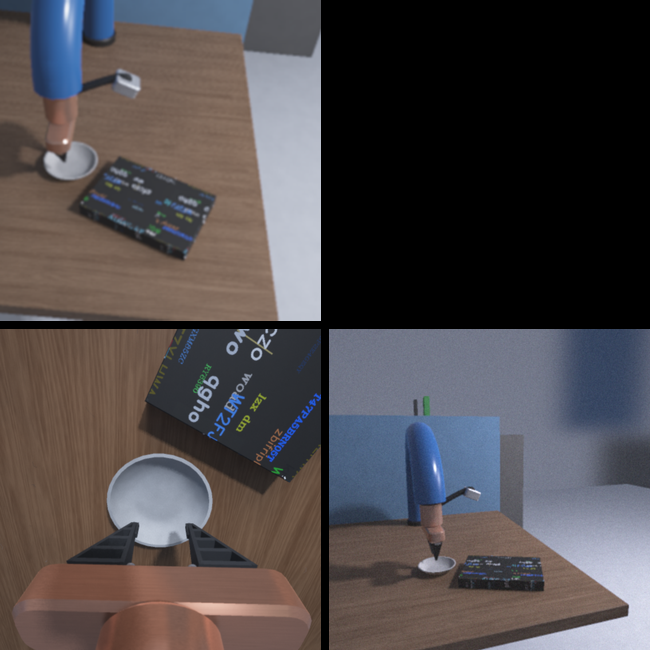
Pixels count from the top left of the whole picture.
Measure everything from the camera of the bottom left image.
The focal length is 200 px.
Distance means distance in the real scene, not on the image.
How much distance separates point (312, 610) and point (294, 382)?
0.294m

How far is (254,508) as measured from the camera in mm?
214

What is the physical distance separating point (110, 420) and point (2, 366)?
0.309 ft

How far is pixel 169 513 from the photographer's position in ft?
0.700

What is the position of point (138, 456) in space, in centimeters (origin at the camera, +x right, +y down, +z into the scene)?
(-2.1, -3.1, 19.4)

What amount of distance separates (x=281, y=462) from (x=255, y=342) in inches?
3.52

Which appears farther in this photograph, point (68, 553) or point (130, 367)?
point (68, 553)

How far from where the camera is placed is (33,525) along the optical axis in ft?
0.748

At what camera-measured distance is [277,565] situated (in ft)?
0.801

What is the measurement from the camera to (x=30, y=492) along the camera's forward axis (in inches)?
8.31

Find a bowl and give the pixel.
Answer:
(159,498)

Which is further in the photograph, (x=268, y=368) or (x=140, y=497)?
(x=140, y=497)

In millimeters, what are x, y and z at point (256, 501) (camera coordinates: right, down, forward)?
(99, 12, 210)

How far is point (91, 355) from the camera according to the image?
16.1 cm

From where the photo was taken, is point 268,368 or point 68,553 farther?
point 68,553

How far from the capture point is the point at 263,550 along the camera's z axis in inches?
9.27

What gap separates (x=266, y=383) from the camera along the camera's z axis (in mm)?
145

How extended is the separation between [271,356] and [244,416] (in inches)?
1.60
